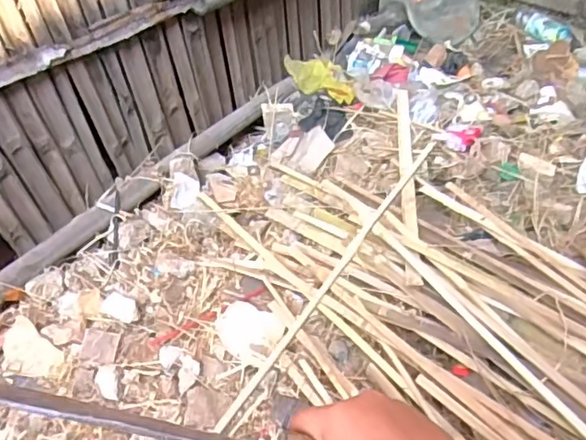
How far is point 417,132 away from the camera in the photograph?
118.1cm

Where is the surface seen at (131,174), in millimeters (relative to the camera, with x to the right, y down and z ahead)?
(-309, -86, 1082)

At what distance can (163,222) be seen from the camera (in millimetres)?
1062

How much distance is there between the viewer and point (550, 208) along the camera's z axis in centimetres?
100.3

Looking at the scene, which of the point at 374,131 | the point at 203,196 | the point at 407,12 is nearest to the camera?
the point at 203,196

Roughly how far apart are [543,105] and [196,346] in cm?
90.1

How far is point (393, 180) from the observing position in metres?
1.113

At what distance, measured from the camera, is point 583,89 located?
4.004ft

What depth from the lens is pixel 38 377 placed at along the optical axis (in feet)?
2.751

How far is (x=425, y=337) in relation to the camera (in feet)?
2.826

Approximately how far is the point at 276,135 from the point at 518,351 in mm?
678

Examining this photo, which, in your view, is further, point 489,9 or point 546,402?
point 489,9

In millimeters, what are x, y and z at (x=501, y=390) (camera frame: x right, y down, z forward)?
(294, 240, 796)

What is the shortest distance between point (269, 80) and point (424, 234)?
1.877 ft

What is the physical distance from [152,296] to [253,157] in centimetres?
40.9

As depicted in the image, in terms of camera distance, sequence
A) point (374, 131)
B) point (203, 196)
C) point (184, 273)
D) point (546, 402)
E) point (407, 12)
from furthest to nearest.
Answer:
point (407, 12) → point (374, 131) → point (203, 196) → point (184, 273) → point (546, 402)

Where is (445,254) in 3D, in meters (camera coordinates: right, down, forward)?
(0.250, 0.057, 0.930)

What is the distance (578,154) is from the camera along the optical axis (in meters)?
1.129

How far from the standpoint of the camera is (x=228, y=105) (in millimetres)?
1254

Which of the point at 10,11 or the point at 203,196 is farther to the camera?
the point at 203,196

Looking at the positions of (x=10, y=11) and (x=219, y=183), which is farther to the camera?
(x=219, y=183)

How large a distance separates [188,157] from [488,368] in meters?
0.668

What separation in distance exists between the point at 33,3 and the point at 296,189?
54.0 cm
